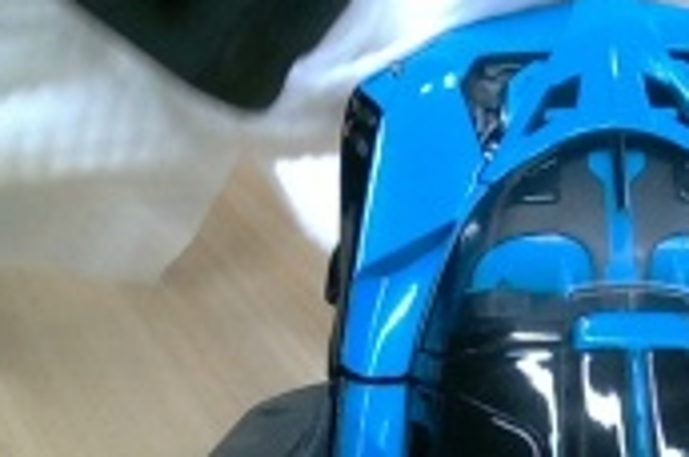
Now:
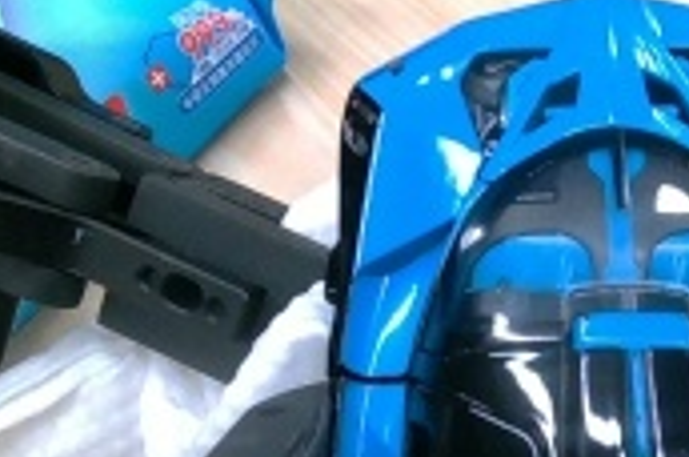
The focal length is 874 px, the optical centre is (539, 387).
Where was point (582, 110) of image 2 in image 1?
moved
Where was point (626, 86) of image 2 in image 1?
moved
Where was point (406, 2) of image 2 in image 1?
out of view
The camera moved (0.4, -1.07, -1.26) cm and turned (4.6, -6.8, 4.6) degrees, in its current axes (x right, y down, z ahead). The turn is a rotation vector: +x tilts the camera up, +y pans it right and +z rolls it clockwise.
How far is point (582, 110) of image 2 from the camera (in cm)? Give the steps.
In image 1: it moved, so can't triangulate
Depth ≈ 9.2 cm
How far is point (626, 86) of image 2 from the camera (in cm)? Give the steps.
In image 1: it moved, so can't triangulate
Depth ≈ 9.3 cm
